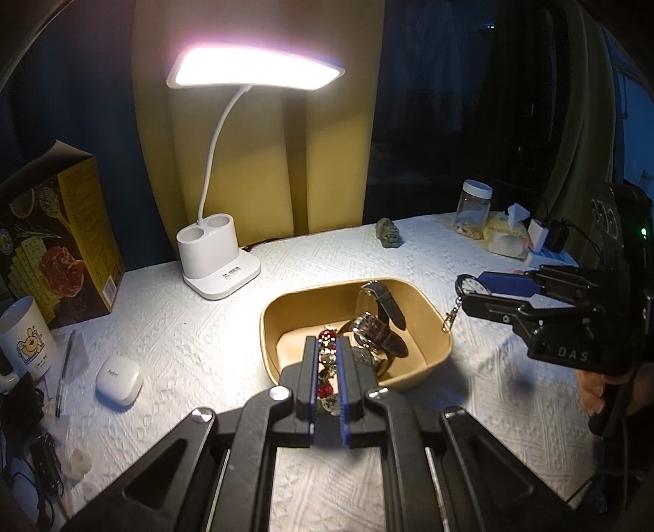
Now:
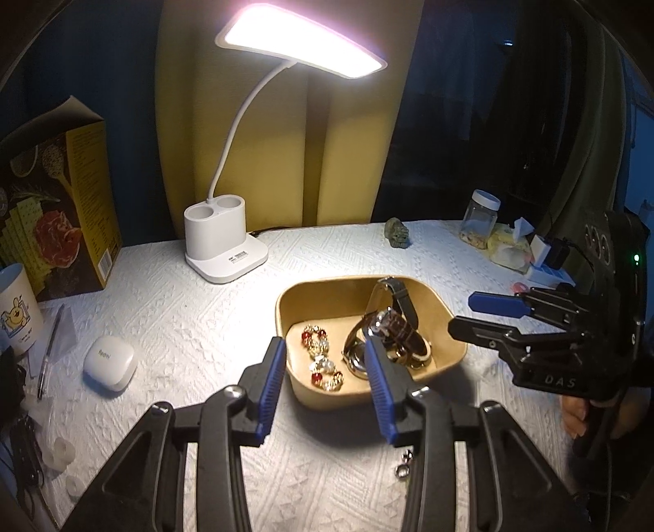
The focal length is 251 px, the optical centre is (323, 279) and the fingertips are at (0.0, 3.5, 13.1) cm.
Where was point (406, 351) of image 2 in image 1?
[386, 353]
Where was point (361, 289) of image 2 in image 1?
[347, 294]
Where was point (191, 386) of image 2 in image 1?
[191, 397]
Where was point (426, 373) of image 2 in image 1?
[418, 370]
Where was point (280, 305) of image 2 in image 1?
[264, 317]
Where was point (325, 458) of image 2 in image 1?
[314, 459]
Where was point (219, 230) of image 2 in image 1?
[211, 249]
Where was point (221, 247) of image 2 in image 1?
[215, 265]
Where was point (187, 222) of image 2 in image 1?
[180, 244]
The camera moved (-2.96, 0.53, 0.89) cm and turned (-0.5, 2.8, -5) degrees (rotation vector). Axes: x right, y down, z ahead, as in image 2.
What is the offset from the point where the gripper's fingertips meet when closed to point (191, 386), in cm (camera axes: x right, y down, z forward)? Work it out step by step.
In image 1: (191, 397)
Lens distortion: too large to triangulate
Estimated depth ≈ 18.6 cm
Right of the camera ≈ -11.8 cm
Down from the camera ≈ 9.5 cm
Offset = (right, down, depth) - fingertips = (-11.8, 9.5, 18.6) - (0.0, 3.5, 13.1) = (-11.8, 6.0, 5.5) cm
Between the fingers? no
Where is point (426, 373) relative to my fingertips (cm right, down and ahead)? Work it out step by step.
In image 1: (418, 370)
Lens distortion: too large to triangulate
Estimated depth ≈ 17.0 cm
Right of the camera ≈ 7.8 cm
Down from the camera ≈ 7.1 cm
Offset = (right, down, depth) - fingertips = (7.8, 7.1, 17.0) - (0.0, 3.5, 13.1) = (7.8, 3.6, 3.9) cm
Between the fingers? no
